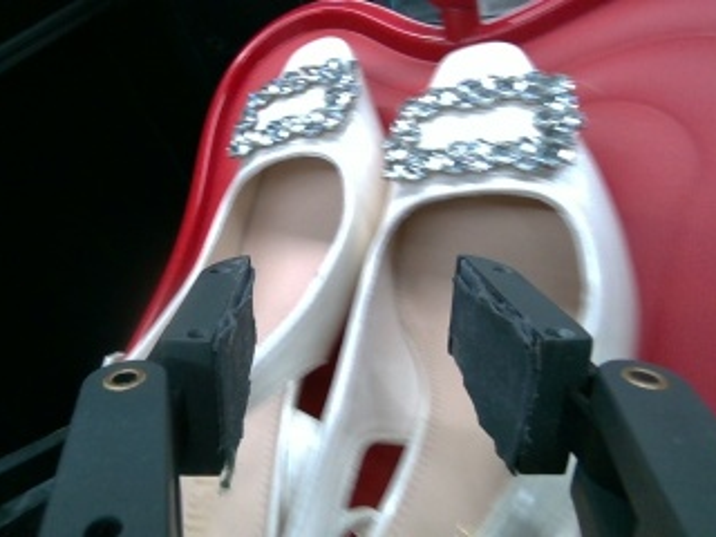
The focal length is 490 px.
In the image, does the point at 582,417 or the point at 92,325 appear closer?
the point at 582,417

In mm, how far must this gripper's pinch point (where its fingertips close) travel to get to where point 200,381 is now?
49

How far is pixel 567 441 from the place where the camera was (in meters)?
0.078

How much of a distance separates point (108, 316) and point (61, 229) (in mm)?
254

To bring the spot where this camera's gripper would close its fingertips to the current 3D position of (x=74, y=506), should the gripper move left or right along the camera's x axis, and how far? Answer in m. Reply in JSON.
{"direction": "left", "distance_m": 0.027}

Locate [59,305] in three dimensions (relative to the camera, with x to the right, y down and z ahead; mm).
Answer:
(-679, 84, 1044)

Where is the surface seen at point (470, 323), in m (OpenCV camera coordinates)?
(0.022, 0.011, 0.097)

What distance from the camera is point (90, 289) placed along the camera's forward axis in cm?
108.2

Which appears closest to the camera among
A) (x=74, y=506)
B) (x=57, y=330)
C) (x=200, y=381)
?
(x=74, y=506)

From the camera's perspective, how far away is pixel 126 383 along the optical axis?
0.066 metres

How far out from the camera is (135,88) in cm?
97.6

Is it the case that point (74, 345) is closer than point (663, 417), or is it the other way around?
point (663, 417)

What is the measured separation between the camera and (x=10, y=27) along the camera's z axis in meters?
0.792

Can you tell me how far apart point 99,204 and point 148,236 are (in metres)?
0.143

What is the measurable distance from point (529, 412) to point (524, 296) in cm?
2.0

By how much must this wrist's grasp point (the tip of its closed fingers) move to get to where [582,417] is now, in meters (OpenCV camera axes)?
(0.034, 0.015, -0.038)

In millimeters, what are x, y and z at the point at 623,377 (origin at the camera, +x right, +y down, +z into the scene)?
(38, 16, 73)

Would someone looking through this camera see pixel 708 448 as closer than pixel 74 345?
Yes

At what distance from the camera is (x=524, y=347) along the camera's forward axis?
0.255 feet

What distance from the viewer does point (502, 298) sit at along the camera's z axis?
8.7cm

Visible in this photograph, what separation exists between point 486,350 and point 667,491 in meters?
0.039

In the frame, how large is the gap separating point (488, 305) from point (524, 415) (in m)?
0.020

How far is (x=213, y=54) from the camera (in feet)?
3.500

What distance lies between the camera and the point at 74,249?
1.023 meters

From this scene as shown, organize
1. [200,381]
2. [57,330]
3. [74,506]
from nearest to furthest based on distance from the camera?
[74,506]
[200,381]
[57,330]

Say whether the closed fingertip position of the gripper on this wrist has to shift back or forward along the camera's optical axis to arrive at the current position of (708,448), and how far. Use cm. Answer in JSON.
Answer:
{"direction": "back", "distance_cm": 5.2}
